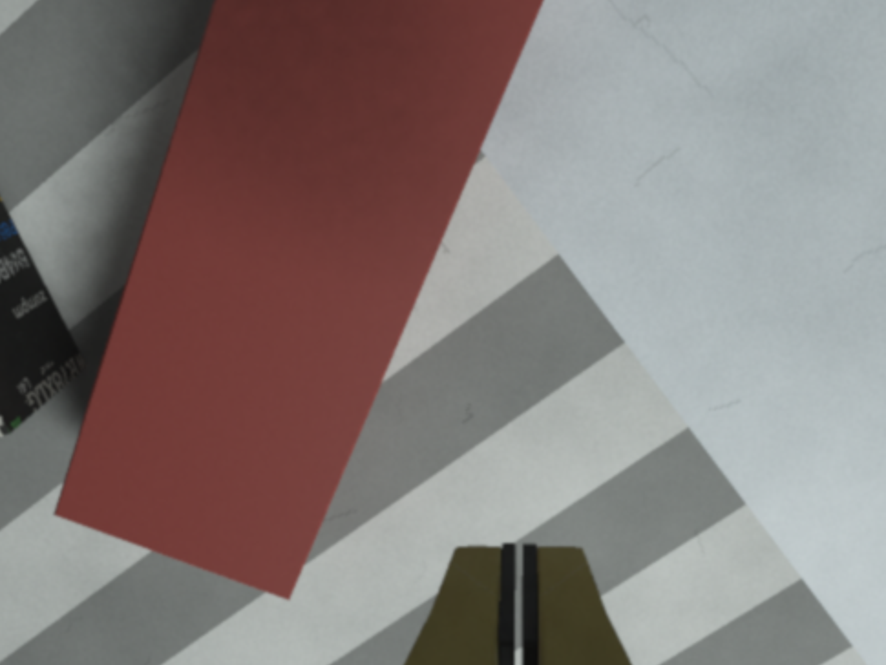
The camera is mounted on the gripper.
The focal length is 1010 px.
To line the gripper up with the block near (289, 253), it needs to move 4.0 centimeters left.
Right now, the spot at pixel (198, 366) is 8.4 centimeters from the gripper tips.
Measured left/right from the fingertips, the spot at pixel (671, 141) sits 2.9 centimeters right.
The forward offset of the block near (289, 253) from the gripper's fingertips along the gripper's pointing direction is 6.1 centimeters.
